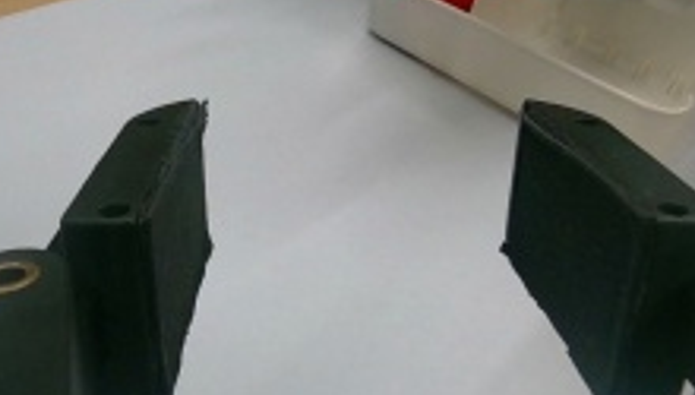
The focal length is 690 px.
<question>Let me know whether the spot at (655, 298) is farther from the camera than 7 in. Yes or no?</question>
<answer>No.</answer>
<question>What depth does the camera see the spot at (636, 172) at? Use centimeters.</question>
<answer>~9.0 cm.</answer>
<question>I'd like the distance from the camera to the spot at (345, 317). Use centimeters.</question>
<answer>~29.2 cm.</answer>
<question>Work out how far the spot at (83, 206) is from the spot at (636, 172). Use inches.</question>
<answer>~2.7 in.</answer>
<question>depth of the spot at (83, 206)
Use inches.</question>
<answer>~3.1 in.</answer>
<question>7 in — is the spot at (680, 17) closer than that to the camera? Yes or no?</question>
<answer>No.</answer>
